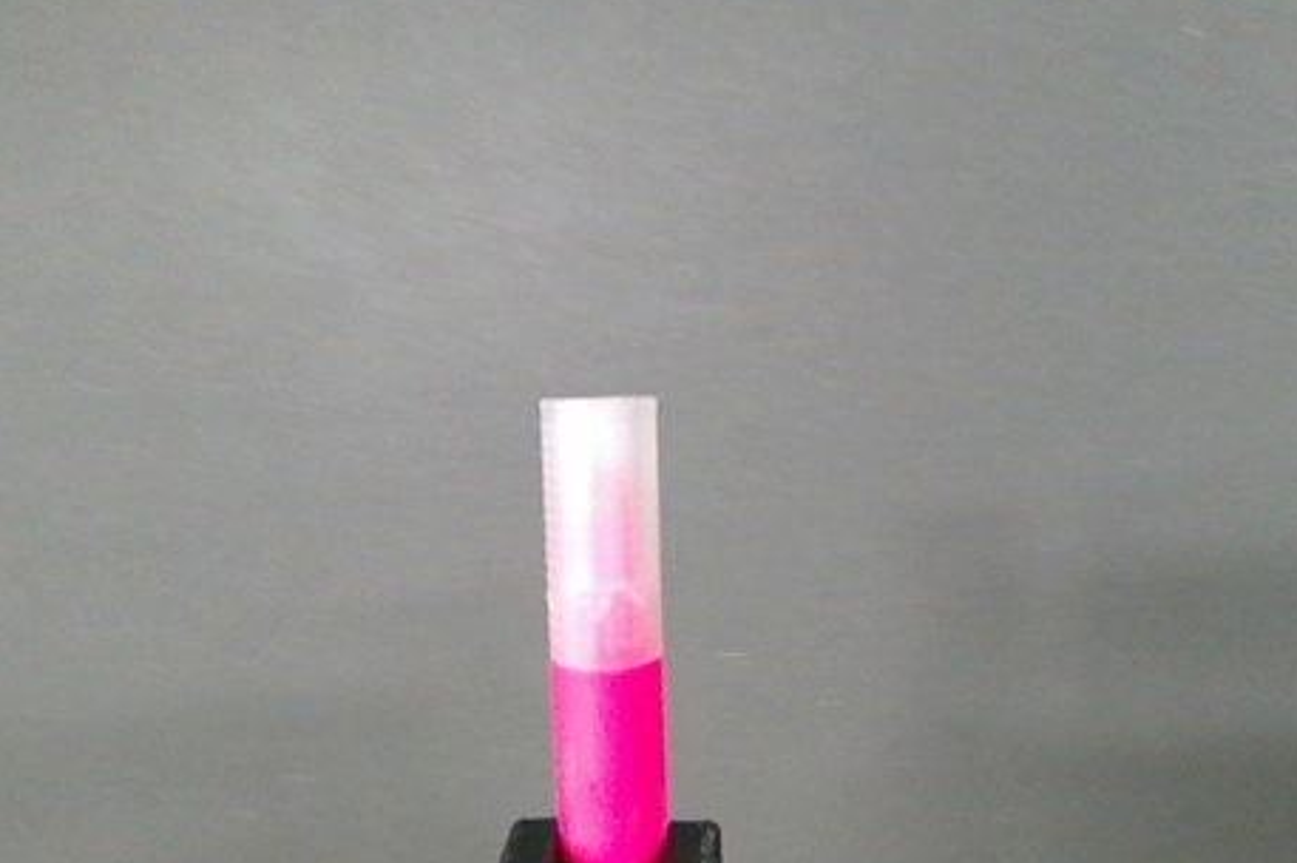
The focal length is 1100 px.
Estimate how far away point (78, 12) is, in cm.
35.6
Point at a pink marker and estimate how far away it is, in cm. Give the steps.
Position in the image: (600, 447)
Edge pixels: (556, 794), (664, 790)
Size in the image = sqrt((664 - 556)^2 + (794 - 790)^2) = 108 px
True size: about 1.4 cm
Depth = focal length * true size / size in the image = 1100 * 1.4 / 108 = 14.3 cm
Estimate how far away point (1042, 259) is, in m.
0.306
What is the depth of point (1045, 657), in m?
0.322
